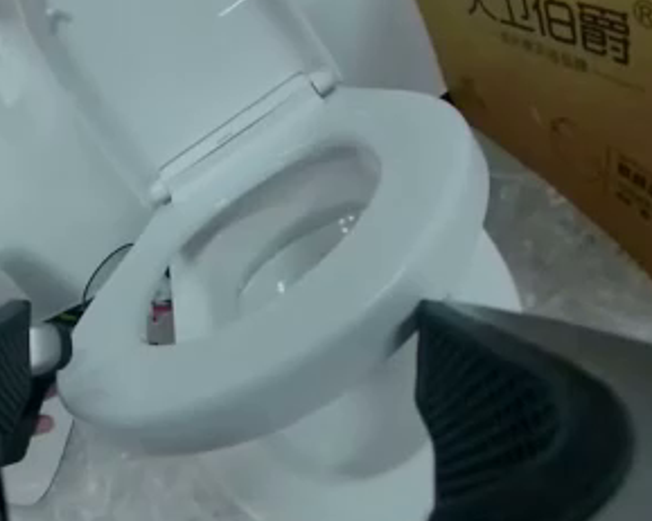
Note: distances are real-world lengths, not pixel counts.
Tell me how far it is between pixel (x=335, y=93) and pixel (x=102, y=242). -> 854 mm
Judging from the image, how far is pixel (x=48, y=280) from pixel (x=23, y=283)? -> 113 mm
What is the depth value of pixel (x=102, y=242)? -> 919 mm
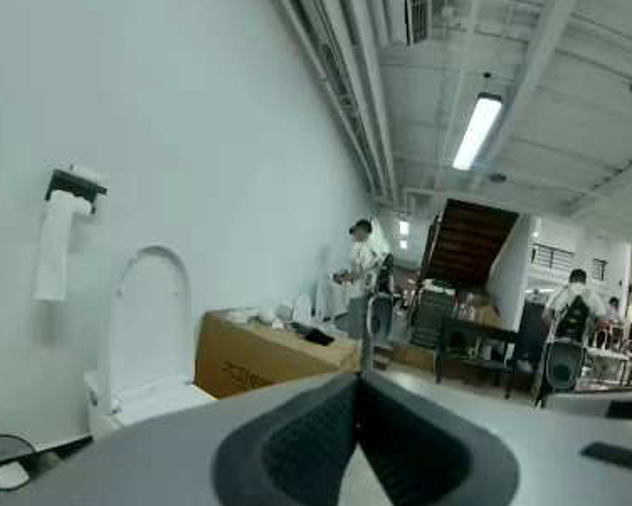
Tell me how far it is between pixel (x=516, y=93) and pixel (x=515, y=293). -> 3061 mm
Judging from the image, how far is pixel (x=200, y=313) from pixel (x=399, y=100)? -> 2506 mm
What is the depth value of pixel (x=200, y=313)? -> 1346 mm
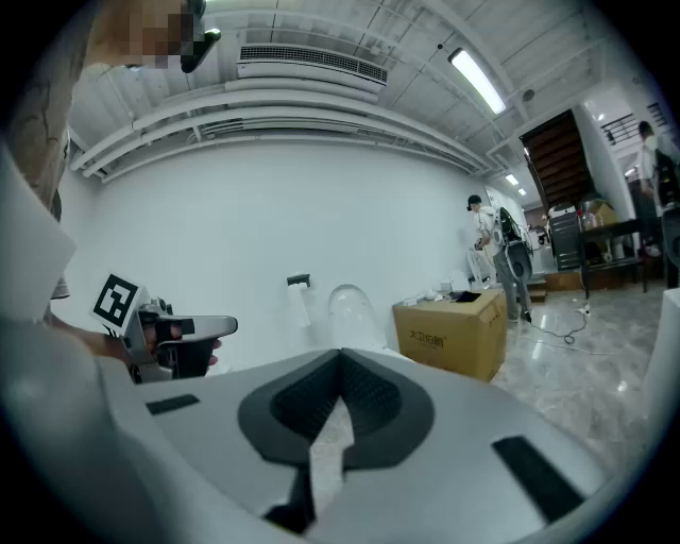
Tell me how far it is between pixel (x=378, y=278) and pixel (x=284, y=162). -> 1424 mm
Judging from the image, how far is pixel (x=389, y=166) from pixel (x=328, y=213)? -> 1113 mm
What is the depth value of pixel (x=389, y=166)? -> 1734 mm
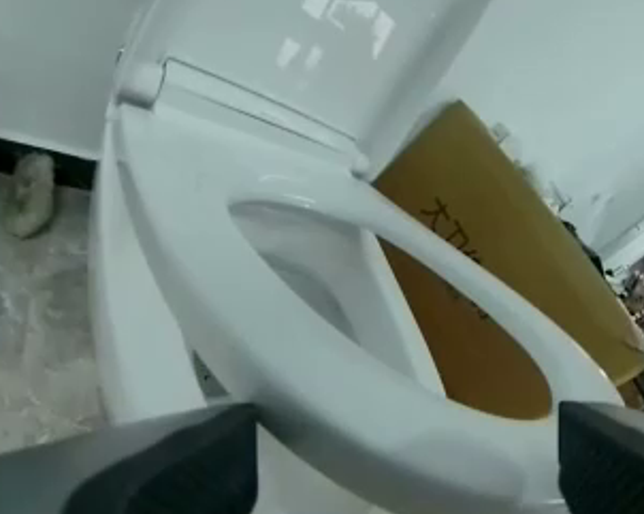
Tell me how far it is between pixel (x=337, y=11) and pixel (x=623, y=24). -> 1039 mm
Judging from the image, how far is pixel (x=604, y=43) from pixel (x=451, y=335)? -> 1068 mm
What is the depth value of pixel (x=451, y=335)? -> 701 mm
